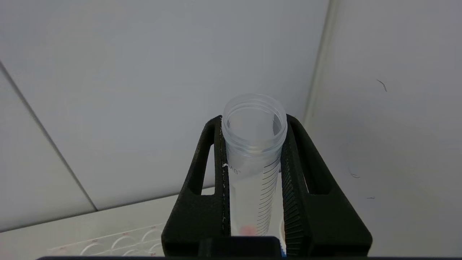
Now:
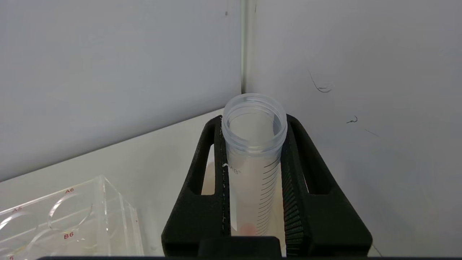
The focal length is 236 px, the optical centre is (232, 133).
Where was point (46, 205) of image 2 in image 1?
hidden
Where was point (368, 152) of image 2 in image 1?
[383, 218]
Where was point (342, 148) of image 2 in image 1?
[367, 214]
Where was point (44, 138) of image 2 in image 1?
[171, 178]
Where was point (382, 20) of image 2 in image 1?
[389, 153]
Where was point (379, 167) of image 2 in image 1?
[389, 227]
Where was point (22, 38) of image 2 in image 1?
[190, 126]
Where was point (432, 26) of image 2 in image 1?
[410, 164]
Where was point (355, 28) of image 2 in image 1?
[376, 151]
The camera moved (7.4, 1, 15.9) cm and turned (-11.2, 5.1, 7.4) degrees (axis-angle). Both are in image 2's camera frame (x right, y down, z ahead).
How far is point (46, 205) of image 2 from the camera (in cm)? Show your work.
In image 1: hidden, so can't triangulate
Depth by eye ≈ 19.3 cm
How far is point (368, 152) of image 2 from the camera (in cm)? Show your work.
In image 1: (383, 218)
Lens distortion: small
With the camera's turn undone = (383, 218) rotated by (11.2, -5.1, -7.4) degrees = (356, 149)
Disparity in x = 356 - 368 = -12 px
Pixels from centre = 356 - 232 = 124 px
Depth = (focal length × move right - pixels from centre × move ahead) / disparity = (236 × 7.4 - 124 × 15.9) / (-12) = (1746.4 - 1971.6) / (-12) = -225.2 / (-12) = 18.8 cm
